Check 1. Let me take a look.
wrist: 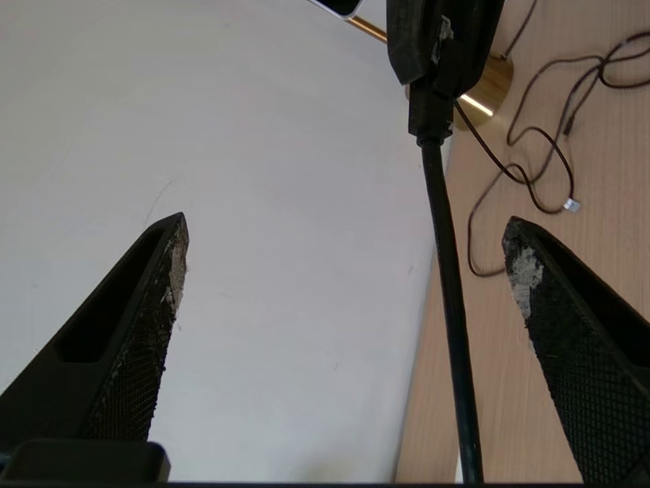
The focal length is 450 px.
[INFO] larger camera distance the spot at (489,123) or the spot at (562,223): The spot at (489,123).
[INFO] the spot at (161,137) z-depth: 54.0 centimeters.
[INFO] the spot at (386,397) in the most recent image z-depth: 57.8 centimeters.
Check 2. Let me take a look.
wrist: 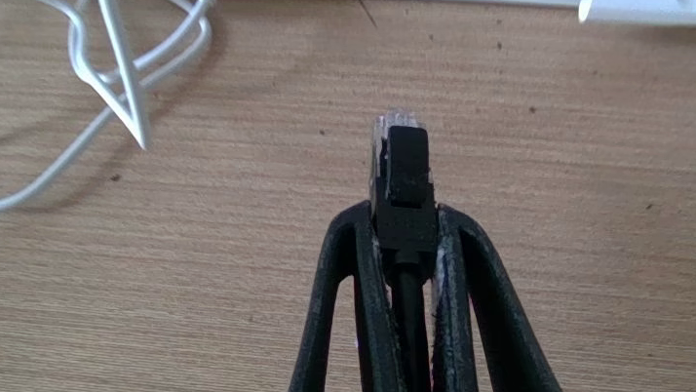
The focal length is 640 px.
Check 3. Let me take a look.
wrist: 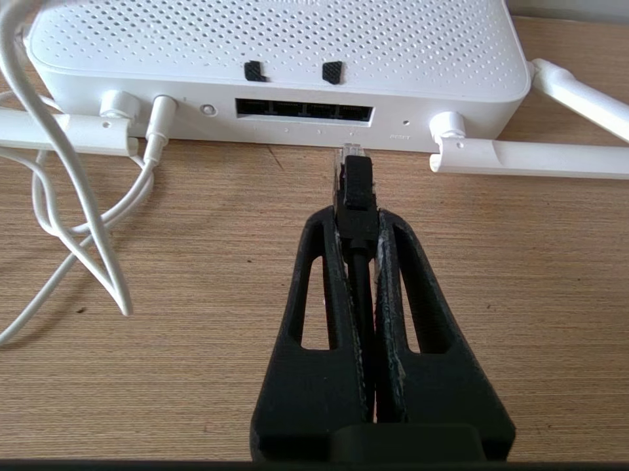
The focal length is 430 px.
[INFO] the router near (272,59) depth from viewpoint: 16.2 centimeters.
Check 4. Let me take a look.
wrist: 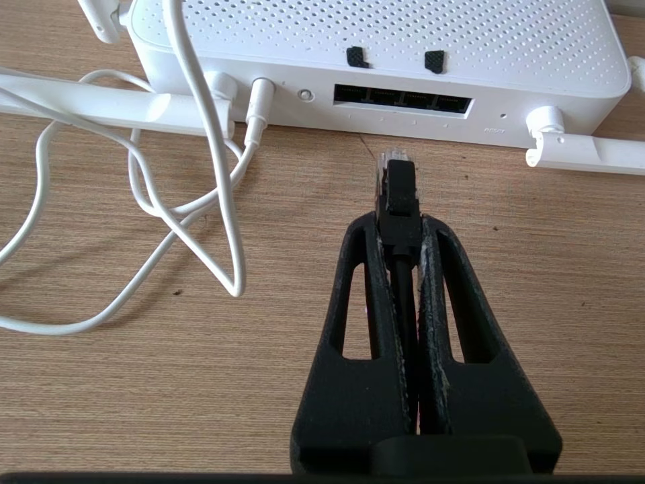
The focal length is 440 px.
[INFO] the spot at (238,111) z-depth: 18.1 centimeters.
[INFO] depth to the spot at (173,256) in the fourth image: 15.9 centimeters.
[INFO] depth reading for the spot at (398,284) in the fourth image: 10.5 centimeters.
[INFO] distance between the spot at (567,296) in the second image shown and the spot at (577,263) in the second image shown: 0.9 centimeters.
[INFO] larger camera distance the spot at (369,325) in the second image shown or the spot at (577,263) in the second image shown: The spot at (577,263) in the second image shown.
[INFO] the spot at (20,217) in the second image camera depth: 17.5 centimeters.
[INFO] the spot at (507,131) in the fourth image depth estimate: 17.6 centimeters.
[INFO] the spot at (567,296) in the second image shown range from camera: 15.1 centimeters.
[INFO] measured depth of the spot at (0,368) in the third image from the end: 15.2 centimeters.
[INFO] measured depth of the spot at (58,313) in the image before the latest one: 14.5 centimeters.
